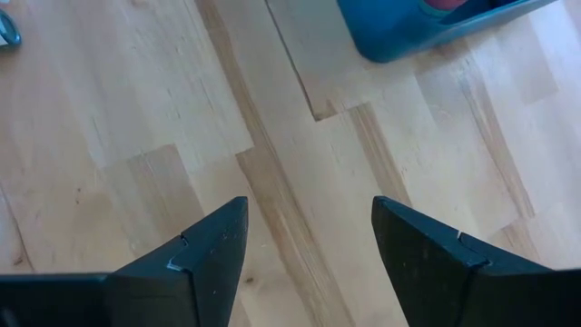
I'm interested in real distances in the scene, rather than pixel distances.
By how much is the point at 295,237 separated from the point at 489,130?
0.177 m

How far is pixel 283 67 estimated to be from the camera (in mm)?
196

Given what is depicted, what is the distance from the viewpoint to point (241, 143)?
0.604 ft

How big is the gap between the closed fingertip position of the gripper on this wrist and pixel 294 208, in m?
0.080

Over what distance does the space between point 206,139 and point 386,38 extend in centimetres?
12.5

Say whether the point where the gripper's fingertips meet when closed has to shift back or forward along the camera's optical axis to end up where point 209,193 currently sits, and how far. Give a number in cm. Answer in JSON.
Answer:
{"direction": "forward", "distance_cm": 6.7}

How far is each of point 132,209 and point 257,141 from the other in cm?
8.2

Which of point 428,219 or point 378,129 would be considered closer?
point 428,219

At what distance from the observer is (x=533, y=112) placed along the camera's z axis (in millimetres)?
245

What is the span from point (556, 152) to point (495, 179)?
0.070 metres

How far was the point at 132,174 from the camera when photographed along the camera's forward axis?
6.58 inches

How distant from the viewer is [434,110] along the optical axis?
0.728 ft

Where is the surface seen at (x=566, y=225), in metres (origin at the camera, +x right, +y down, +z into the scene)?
(0.228, 0.052, 0.242)

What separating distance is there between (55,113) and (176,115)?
6.3cm

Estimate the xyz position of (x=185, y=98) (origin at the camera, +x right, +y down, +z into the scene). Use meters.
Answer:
(-0.062, -0.039, 0.179)

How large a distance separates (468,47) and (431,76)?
4.6 cm

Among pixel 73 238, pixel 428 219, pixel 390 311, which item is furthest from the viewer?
pixel 390 311

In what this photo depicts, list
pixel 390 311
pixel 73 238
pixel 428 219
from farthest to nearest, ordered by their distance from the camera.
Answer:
pixel 390 311
pixel 73 238
pixel 428 219

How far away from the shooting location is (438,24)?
16.0 cm

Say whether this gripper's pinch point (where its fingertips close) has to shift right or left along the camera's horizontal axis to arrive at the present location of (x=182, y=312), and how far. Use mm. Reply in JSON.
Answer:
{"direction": "left", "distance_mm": 31}

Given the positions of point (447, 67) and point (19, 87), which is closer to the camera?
point (19, 87)

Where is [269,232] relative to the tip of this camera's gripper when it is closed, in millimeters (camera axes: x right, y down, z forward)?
(-23, 24, 74)

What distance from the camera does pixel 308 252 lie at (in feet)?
0.615

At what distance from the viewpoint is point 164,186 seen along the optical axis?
17.1 centimetres

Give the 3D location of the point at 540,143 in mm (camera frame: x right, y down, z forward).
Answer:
(209, -16, 244)

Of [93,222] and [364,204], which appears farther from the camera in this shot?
[364,204]

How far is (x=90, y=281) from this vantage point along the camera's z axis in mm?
35
